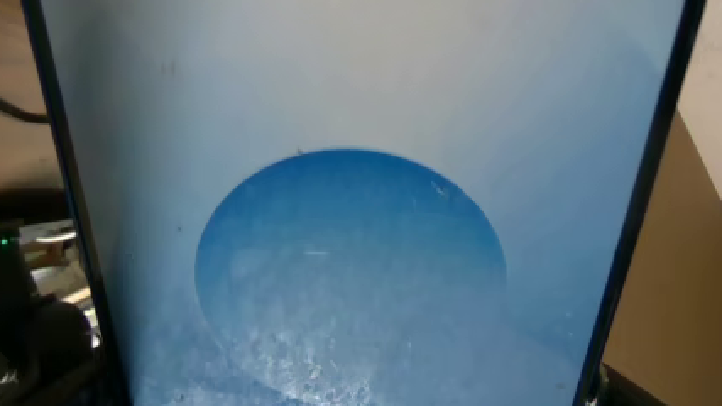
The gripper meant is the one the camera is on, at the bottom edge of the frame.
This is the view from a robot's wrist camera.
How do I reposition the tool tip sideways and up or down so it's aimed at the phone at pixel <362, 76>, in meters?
Right 0.002 m / up 0.056 m.

